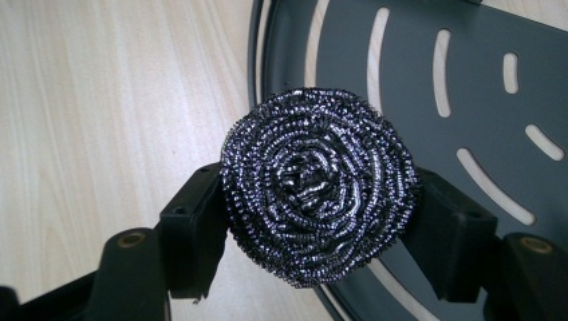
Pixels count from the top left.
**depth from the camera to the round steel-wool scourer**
In camera coordinates, the round steel-wool scourer has a depth of 2.6 inches.

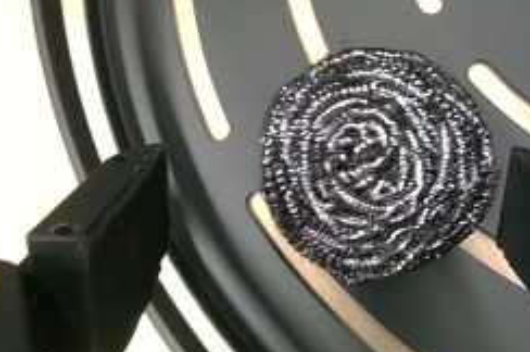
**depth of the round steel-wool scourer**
In camera coordinates, the round steel-wool scourer has a depth of 4.3 inches.

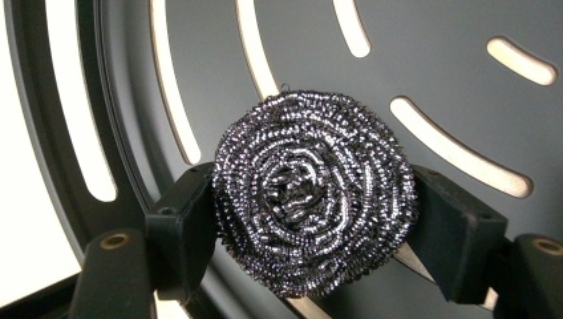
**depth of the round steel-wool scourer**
In camera coordinates, the round steel-wool scourer has a depth of 2.6 inches.

